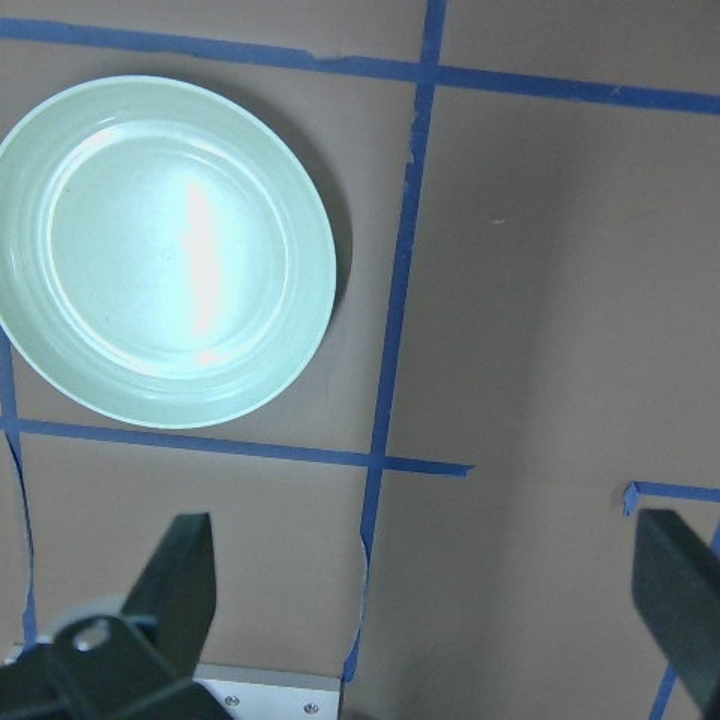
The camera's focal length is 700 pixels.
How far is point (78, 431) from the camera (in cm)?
45.1
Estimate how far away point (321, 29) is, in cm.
35.8
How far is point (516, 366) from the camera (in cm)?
42.8
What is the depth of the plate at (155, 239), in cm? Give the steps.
Actual size ~ 19.4 cm
Opposite edges: (156, 78), (156, 426)
Size in pixels = 426 - 78 = 348 px
Distance = focal length * actual size / size in pixels = 700 * 19.4 / 348 = 39.0 cm
